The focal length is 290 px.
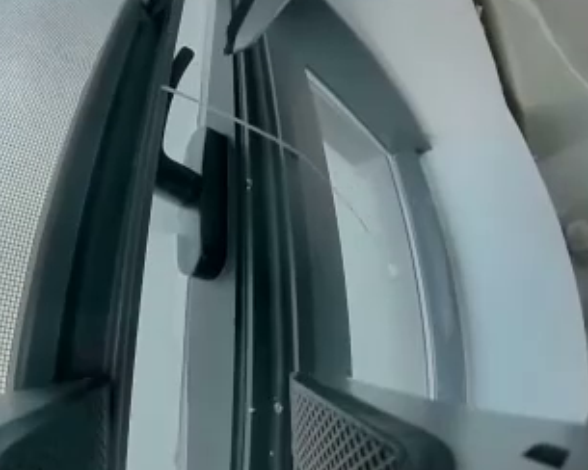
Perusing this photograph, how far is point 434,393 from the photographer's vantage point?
0.654 m

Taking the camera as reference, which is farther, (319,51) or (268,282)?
(319,51)

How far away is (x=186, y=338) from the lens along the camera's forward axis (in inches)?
7.05

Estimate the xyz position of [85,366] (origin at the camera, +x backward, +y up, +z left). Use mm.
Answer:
(-69, -42, 62)

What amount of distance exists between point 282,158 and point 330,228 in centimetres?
6.9

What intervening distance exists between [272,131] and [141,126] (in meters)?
0.125

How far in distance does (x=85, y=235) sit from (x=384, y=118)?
83.3cm

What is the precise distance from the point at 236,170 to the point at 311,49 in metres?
0.480

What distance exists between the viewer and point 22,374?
0.051 metres

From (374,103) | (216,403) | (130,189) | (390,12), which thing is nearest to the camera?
(130,189)

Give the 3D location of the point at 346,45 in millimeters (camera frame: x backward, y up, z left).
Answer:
(-563, 385, -125)

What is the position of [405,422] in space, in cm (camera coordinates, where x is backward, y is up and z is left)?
(-5.6, -3.8, -2.5)

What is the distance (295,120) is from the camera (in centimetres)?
25.0

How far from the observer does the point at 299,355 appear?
0.160 metres

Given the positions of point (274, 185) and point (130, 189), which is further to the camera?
point (274, 185)

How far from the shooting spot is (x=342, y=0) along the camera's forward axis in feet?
1.582

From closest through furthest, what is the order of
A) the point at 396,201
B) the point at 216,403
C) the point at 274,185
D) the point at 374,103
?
the point at 216,403
the point at 274,185
the point at 374,103
the point at 396,201

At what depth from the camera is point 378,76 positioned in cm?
65.8

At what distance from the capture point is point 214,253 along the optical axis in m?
0.176

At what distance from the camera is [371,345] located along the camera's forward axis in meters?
0.566

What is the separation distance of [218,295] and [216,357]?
0.038 metres

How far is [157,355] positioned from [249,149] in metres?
0.158

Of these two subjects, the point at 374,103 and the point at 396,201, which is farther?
the point at 396,201
